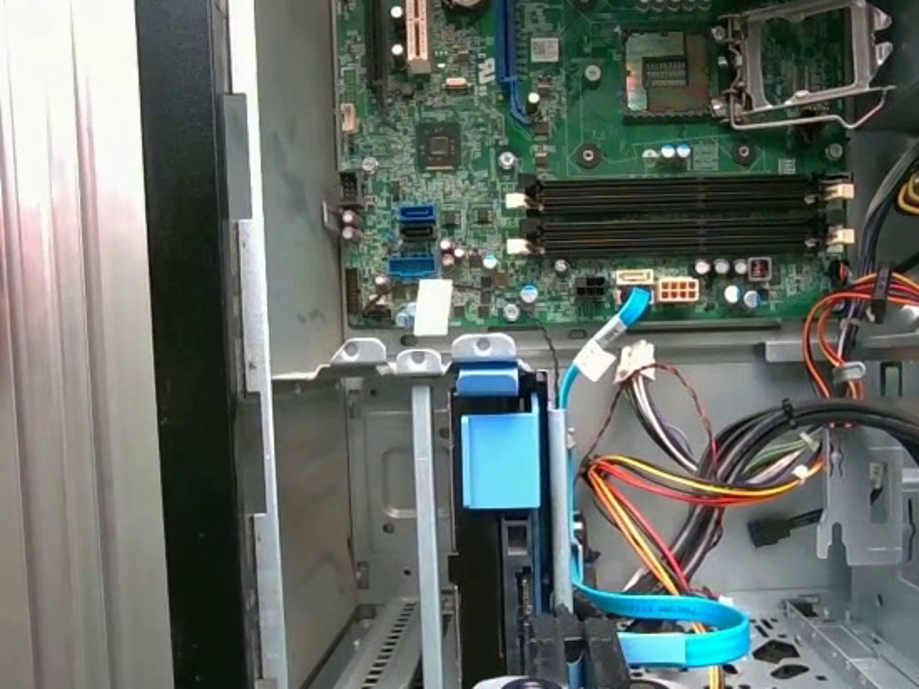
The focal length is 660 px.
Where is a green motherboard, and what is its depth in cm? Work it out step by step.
Pixel: (540, 158)
Opposite edges: (339, 156), (844, 151)
Size in the image = sqrt((844 - 339)**2 + (156 - 151)**2) = 505 px
Physical size ~ 24.6 cm
Depth = focal length * physical size / size in the image = 660 * 24.6 / 505 = 32.2 cm
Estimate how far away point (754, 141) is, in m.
0.321
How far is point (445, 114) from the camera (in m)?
0.321
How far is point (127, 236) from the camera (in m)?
0.340
